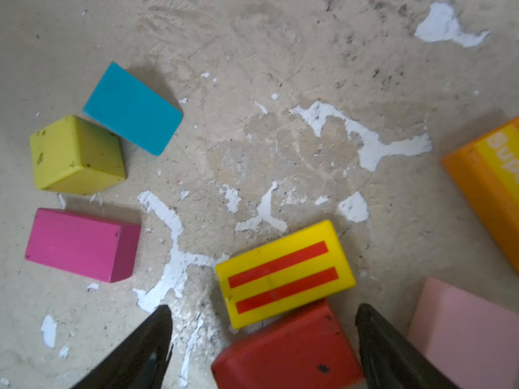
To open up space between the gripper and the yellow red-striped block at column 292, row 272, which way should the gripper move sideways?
left
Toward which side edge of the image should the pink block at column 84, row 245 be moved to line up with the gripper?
right
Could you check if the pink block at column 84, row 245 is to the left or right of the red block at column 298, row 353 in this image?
left
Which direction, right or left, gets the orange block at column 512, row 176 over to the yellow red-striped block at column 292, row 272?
left
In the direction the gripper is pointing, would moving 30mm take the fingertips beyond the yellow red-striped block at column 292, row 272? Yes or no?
yes
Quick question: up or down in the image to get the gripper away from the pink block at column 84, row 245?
down
